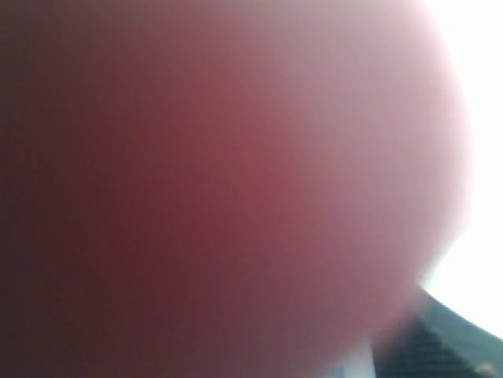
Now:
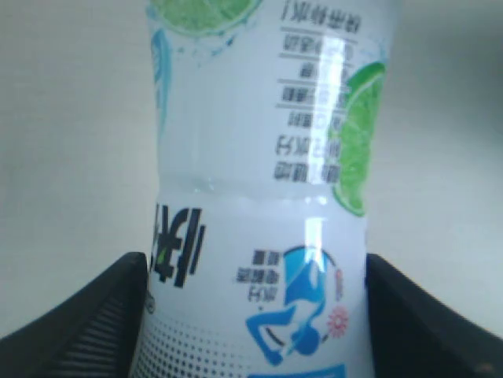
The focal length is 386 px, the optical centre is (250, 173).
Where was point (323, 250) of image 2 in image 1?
out of view
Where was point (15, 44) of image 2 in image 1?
out of view
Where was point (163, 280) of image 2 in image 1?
moved
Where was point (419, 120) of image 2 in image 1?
out of view
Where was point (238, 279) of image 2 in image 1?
out of view
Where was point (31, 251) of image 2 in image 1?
out of view
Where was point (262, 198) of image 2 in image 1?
out of view
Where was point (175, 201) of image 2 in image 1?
out of view
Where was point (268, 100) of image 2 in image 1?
out of view
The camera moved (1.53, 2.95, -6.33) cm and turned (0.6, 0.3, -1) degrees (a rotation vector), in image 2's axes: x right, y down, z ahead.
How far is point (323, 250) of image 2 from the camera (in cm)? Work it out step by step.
Same point in image 1: out of view, so can't triangulate
Depth ≈ 8.4 cm
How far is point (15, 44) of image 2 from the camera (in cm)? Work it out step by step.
Same point in image 1: out of view, so can't triangulate
Depth ≈ 19.2 cm
